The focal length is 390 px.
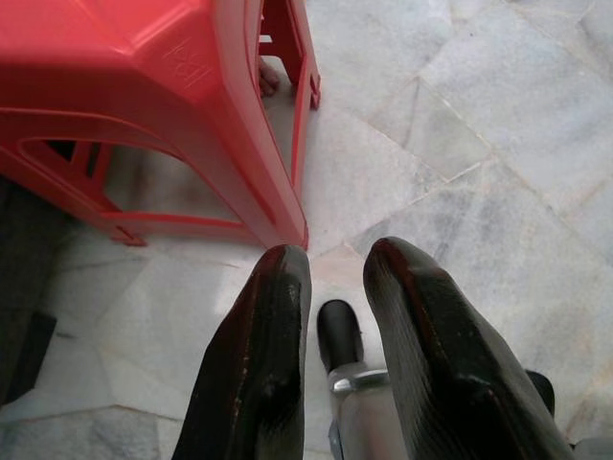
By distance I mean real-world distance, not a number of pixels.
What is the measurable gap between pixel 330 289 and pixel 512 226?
0.337 meters

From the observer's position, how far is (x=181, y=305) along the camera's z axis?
67.7 centimetres

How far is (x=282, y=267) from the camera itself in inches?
3.21

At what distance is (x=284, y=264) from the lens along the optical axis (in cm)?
8.3

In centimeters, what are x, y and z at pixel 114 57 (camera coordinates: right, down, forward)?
(-11.0, -9.7, 21.7)

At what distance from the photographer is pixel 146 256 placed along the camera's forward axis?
695 millimetres

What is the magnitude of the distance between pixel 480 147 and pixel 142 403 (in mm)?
742

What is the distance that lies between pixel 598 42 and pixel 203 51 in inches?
33.89

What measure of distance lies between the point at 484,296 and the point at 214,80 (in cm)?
57.8

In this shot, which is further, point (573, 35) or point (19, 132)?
point (573, 35)

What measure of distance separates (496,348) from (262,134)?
31.9 centimetres

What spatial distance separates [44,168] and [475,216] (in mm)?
637

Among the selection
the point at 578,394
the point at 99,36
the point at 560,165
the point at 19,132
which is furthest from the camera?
the point at 560,165

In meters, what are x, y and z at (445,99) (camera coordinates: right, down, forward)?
(0.258, -0.249, 0.737)

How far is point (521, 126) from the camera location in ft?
2.371

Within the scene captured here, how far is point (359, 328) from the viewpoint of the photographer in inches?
25.68

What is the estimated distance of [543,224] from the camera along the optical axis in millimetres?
680

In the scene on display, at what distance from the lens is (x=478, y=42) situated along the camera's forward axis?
2.506 ft

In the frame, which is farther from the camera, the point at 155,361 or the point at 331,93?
the point at 331,93

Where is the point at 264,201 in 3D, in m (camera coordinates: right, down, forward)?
(-0.050, -0.032, 0.432)

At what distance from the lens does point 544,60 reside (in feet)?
2.475

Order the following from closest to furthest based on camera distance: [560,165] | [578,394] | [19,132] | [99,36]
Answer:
[99,36]
[19,132]
[578,394]
[560,165]

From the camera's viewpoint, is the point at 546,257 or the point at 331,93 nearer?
the point at 546,257
